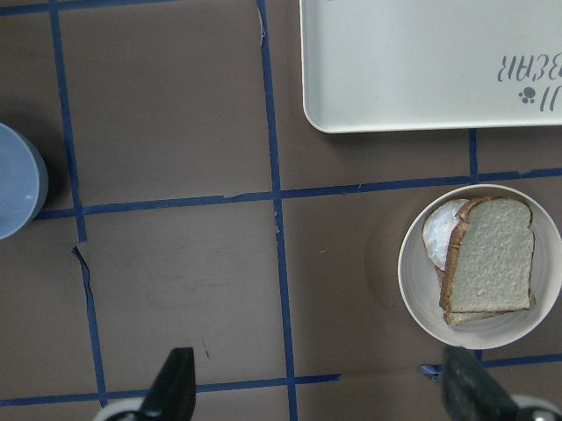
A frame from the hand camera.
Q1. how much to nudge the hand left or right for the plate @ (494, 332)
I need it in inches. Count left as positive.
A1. -9.7

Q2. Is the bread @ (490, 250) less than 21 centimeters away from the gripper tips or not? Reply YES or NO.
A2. NO

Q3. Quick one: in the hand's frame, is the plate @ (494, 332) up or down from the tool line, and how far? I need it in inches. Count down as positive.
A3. 5.1

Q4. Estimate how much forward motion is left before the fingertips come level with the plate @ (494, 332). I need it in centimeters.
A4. 33.1

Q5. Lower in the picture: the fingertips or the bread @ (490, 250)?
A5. the fingertips

